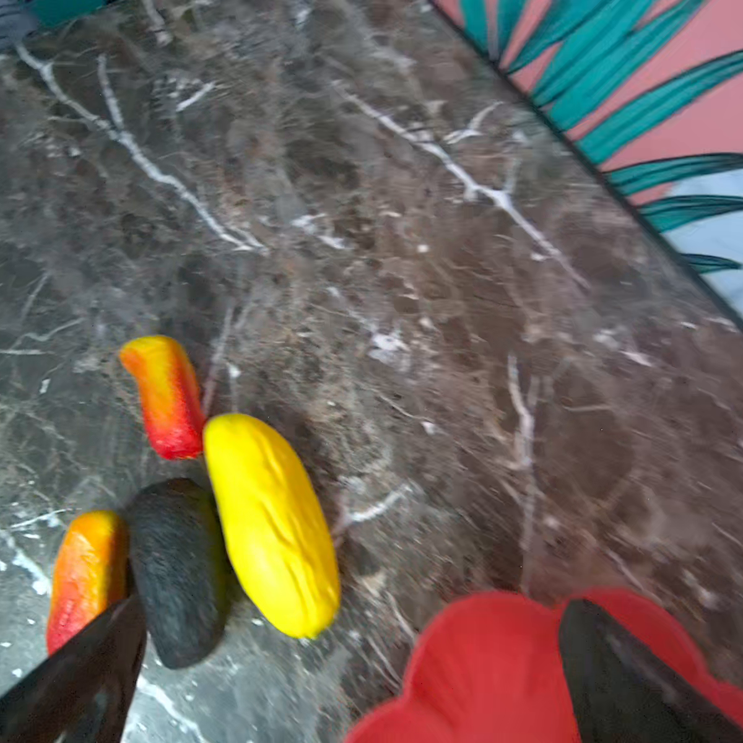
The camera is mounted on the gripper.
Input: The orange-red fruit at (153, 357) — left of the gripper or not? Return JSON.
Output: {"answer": true}
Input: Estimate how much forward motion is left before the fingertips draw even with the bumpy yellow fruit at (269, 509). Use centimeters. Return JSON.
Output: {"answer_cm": 11.1}
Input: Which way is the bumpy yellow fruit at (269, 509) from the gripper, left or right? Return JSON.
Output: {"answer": "left"}
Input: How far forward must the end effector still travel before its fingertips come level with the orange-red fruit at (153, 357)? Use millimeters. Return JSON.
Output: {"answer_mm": 177}
